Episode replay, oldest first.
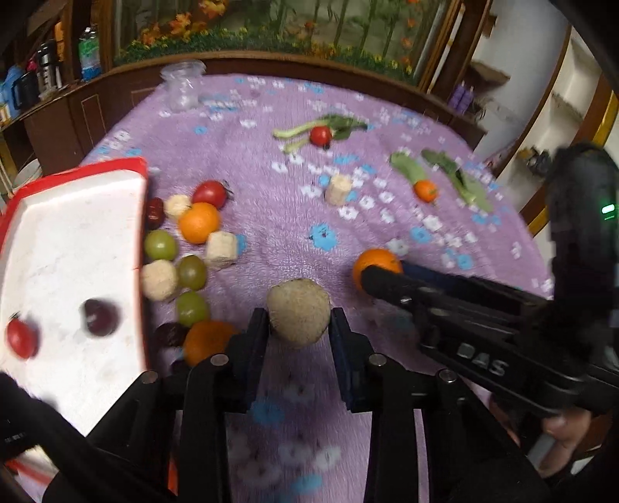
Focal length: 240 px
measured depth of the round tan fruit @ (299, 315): 110 millimetres.
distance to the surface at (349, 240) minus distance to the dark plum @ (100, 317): 106 millimetres.
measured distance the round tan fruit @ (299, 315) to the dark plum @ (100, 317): 135 millimetres.
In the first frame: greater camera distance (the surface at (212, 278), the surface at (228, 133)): The surface at (228, 133).
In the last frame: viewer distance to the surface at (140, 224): 162 millimetres.
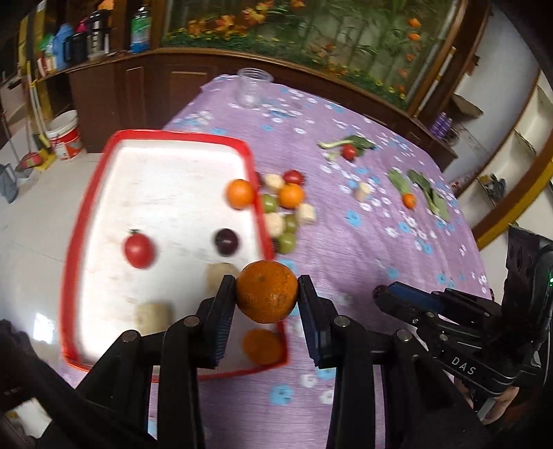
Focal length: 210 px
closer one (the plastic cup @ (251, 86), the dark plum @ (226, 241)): The dark plum.
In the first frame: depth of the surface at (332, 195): 240 millimetres.
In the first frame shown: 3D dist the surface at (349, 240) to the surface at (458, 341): 163 millimetres.
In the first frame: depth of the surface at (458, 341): 66 millimetres.
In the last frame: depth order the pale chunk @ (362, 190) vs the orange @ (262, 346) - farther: The pale chunk.
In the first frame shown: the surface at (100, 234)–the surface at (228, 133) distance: 222 millimetres.
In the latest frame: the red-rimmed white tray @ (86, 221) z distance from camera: 171 millimetres.
